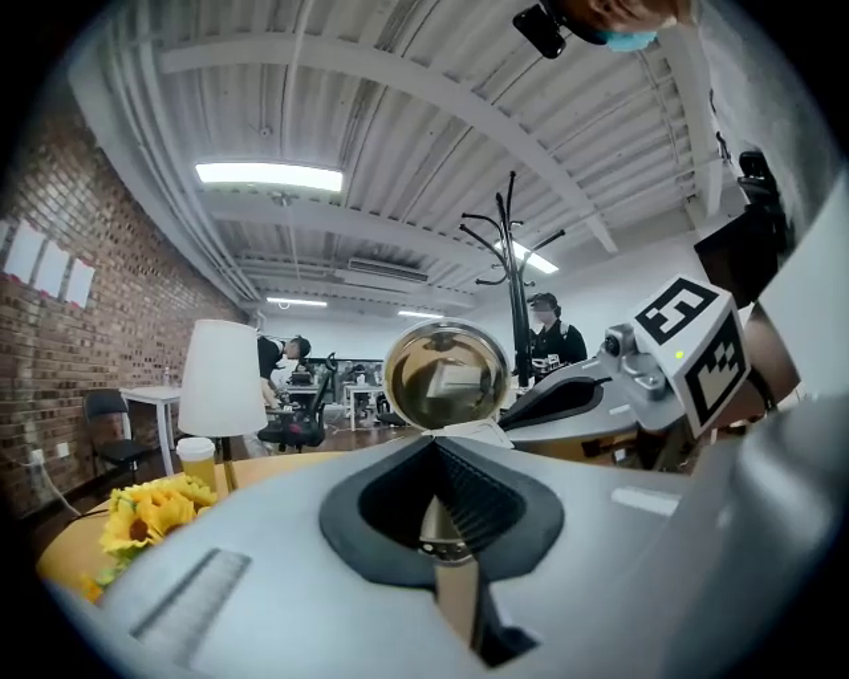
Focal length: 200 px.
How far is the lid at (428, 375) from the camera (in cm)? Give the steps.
Real span ≈ 12.3 cm
Edge pixels: (384, 385), (506, 359)
Span in pixels = √((506 − 384)² + (385 − 359)²) = 125 px
Distance from the camera = focal length × real span ÷ span in pixels = 200 × 12.3 ÷ 125 = 19.7 cm
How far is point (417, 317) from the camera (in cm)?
500.6
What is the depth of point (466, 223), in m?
2.481
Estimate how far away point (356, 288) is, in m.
3.919
